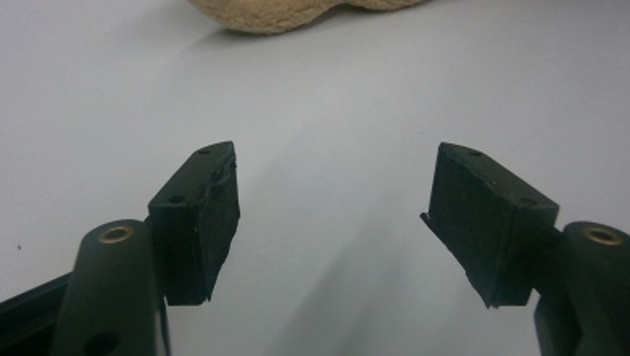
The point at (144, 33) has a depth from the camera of 0.247 m.
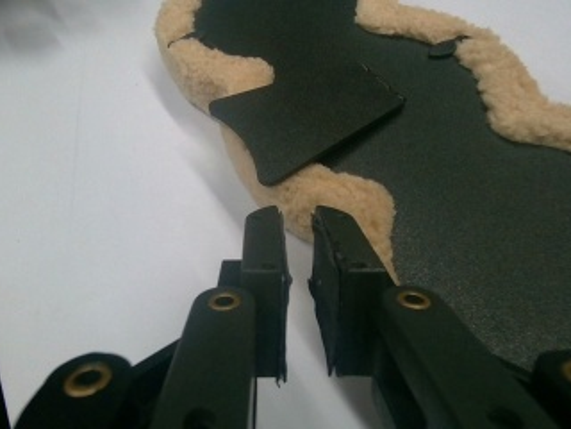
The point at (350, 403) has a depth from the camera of 0.126 m.
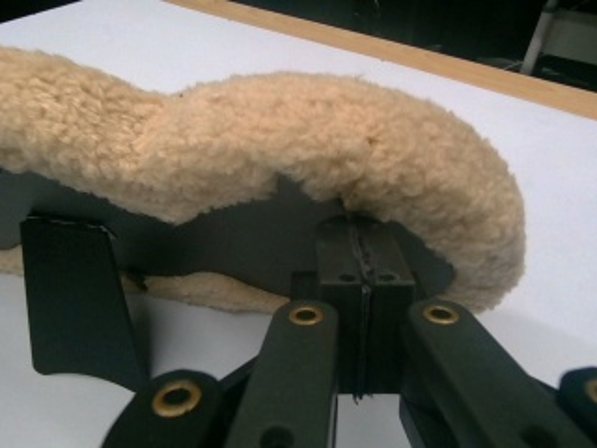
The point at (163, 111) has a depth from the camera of 0.121 m.
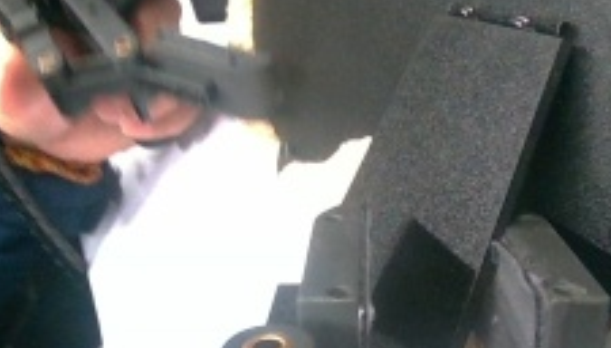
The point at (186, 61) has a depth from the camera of 0.214 m.
